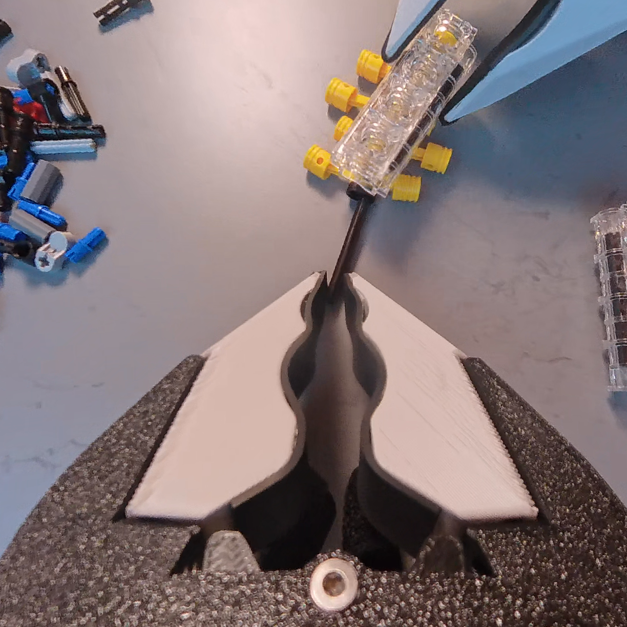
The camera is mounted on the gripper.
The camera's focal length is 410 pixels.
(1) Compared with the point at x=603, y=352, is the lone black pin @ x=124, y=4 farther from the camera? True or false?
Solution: true
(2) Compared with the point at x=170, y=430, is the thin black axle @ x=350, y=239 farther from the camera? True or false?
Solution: true
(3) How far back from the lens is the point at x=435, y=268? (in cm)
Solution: 15.5 centimeters
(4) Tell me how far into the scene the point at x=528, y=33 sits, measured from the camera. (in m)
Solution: 0.130 meters
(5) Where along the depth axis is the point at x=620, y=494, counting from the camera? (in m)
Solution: 0.133 meters
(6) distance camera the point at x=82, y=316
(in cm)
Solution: 15.9 centimeters
